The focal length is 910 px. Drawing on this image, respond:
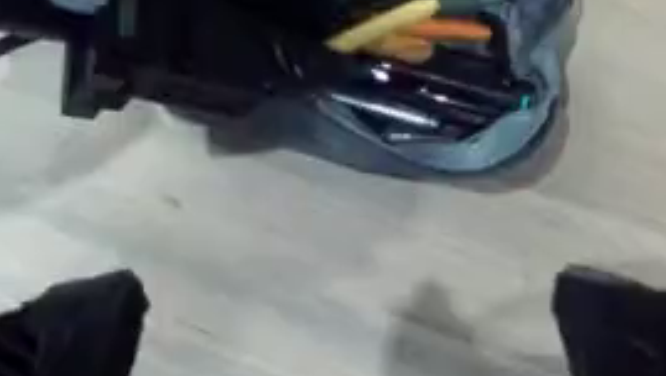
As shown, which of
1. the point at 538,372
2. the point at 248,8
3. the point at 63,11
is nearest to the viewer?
the point at 63,11

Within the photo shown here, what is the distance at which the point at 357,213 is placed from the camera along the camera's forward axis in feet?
1.641

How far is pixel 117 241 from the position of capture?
525 mm

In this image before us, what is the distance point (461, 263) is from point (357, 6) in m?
0.148

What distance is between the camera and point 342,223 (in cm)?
50.1

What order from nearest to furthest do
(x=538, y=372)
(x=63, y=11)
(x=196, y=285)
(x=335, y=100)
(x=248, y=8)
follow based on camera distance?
(x=63, y=11) → (x=248, y=8) → (x=335, y=100) → (x=538, y=372) → (x=196, y=285)

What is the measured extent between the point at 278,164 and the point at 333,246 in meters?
0.056

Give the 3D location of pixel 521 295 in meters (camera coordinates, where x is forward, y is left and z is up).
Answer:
(0.480, -0.100, -0.058)

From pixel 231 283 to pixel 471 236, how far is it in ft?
0.449

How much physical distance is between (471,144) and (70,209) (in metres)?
0.240

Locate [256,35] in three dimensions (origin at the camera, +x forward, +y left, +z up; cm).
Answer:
(38.7, 3.2, 6.4)

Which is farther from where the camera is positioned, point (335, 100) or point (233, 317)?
point (233, 317)

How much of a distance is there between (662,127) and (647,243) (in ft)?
0.202

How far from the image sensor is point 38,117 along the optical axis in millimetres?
540

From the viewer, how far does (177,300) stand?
516mm

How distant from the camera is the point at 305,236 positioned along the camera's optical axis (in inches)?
19.86

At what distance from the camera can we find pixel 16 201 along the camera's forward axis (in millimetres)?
538

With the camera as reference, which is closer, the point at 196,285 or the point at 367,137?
the point at 367,137

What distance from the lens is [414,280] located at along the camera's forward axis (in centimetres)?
49.1

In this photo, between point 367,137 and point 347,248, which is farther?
point 347,248

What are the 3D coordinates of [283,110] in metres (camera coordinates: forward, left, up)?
(0.490, 0.027, 0.042)

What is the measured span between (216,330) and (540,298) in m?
0.180

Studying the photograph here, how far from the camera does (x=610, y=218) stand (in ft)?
1.558
